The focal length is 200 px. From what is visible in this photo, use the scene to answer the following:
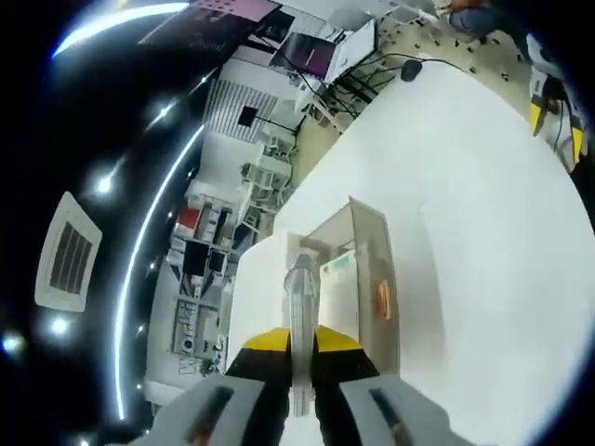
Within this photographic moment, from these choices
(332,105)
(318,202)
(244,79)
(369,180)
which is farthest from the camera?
(244,79)

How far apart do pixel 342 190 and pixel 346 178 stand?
42 mm

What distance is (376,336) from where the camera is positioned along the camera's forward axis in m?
0.15

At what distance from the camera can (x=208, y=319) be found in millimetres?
3137

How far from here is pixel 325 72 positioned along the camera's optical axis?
1.786 feet

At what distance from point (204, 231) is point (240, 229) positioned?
3.403 ft

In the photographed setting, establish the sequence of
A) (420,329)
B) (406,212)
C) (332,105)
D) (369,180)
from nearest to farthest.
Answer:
(420,329), (406,212), (369,180), (332,105)

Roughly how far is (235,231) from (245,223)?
1111 mm

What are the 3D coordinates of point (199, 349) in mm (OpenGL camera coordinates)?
(-2529, -2843, -3778)

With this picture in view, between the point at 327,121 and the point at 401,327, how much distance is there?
3175 millimetres

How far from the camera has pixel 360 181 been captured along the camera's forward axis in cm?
52.8

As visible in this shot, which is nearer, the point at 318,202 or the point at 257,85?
the point at 318,202

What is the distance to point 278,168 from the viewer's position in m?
3.86

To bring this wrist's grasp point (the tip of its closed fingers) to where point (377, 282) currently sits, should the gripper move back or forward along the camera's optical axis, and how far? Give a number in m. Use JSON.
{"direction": "forward", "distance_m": 0.052}

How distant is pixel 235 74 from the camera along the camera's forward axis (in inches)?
132.32

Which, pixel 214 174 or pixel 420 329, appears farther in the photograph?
pixel 214 174

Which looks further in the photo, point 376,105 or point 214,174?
point 214,174

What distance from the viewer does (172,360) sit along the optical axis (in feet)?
10.98

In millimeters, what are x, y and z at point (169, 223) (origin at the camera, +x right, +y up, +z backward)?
(-3540, 317, -4413)

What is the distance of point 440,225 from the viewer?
0.28m

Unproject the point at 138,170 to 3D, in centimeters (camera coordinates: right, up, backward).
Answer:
(-279.9, 111.1, -235.0)

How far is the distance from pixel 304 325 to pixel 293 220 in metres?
0.85

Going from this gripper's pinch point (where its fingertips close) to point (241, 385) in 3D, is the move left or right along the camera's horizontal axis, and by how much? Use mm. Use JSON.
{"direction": "left", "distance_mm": 19}

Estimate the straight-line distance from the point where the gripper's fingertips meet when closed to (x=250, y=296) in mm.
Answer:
196

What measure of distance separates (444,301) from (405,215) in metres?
0.19

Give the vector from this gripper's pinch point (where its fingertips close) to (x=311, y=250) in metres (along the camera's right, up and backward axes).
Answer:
(0.017, 0.029, -0.153)

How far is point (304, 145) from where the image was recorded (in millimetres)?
3752
